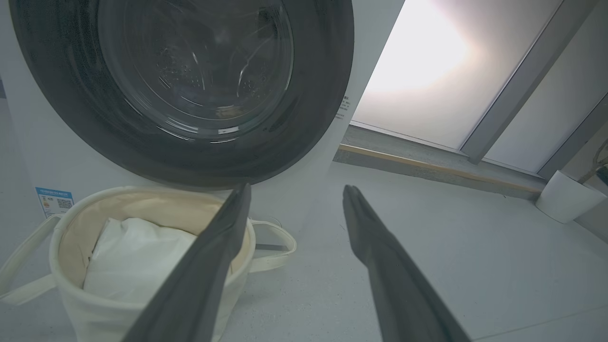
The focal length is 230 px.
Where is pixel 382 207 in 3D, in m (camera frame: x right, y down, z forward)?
(0.370, 0.200, 1.083)

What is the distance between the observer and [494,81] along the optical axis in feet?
5.268

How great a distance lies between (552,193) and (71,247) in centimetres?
250.4

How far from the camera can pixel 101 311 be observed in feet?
0.937

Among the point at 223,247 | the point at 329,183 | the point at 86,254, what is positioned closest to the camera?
the point at 223,247

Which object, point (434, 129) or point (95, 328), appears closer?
point (95, 328)

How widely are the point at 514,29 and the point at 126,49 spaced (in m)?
2.042

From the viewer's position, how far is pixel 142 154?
1.354ft

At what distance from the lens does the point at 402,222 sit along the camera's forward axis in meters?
1.033

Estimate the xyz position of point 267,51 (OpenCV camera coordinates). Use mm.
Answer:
(-59, -194, 399)

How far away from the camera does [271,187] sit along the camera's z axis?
21.64 inches

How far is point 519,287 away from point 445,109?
1206mm

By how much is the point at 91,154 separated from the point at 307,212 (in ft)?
1.565

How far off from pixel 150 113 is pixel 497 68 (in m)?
2.042

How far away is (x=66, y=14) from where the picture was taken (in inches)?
11.63

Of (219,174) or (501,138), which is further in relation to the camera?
(501,138)

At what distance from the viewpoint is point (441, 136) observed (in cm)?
181.9

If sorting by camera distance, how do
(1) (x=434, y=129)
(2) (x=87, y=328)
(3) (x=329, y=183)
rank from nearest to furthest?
(2) (x=87, y=328), (3) (x=329, y=183), (1) (x=434, y=129)

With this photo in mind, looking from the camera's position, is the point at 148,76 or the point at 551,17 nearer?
the point at 148,76

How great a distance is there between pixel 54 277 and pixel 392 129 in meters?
1.794

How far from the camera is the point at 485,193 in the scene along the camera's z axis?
163.1 cm

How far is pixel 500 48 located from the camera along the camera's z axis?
57.66 inches

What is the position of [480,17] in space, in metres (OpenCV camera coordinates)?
(1.073, -0.883, 1.345)
